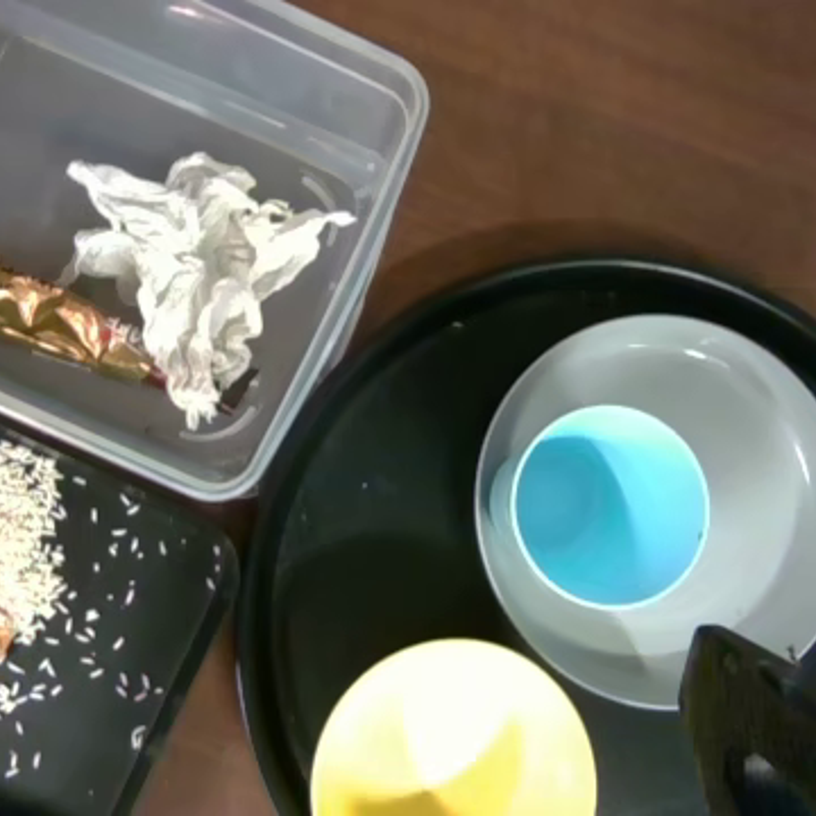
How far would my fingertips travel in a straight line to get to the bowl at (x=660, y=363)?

The bowl at (x=660, y=363) sits 13.1 inches from the gripper's fingertips.

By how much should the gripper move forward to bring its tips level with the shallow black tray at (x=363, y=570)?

To be level with the shallow black tray at (x=363, y=570), the gripper must still advance 8.6 inches.

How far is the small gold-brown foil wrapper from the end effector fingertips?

Right now, the small gold-brown foil wrapper is 11.5 inches from the gripper tips.

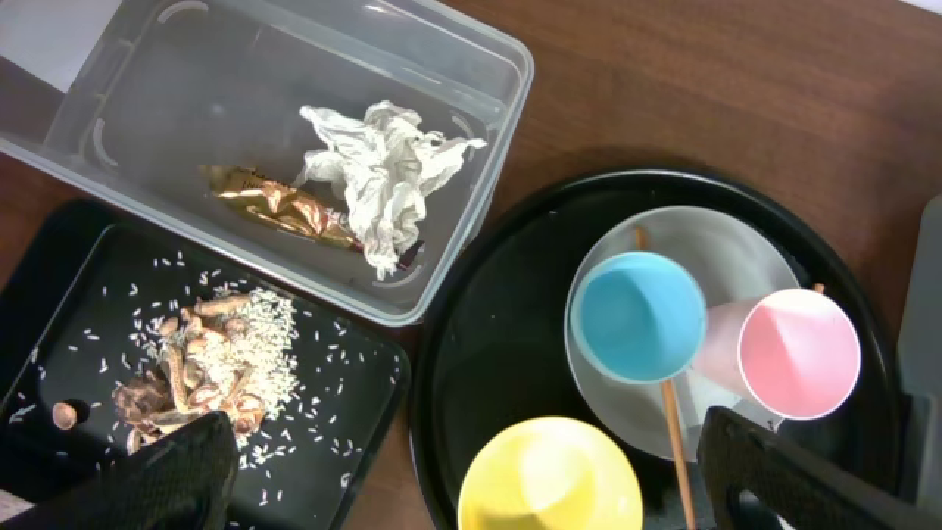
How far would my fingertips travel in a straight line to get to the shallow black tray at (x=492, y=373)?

The shallow black tray at (x=492, y=373) sits 10.6 inches from the gripper's fingertips.

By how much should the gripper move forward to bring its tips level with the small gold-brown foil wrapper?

To be level with the small gold-brown foil wrapper, the gripper must still advance 9.9 inches.

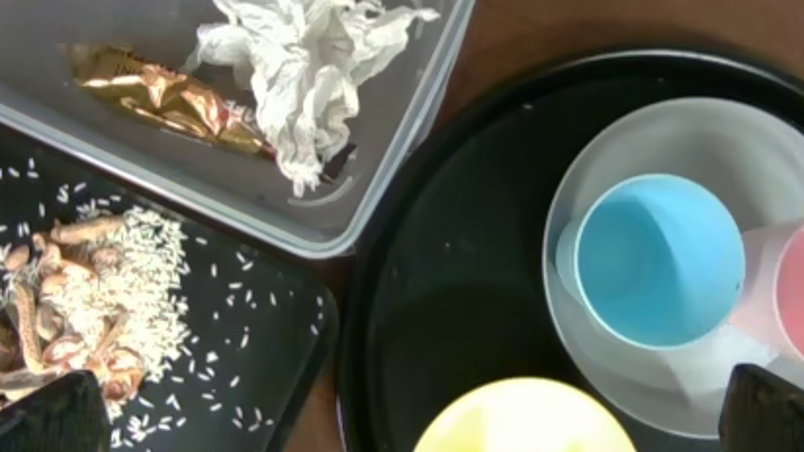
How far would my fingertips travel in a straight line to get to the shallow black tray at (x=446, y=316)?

The shallow black tray at (x=446, y=316) sits 10.6 inches from the gripper's fingertips.

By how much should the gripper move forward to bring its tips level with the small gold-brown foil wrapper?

To be level with the small gold-brown foil wrapper, the gripper must still advance 9.9 inches.

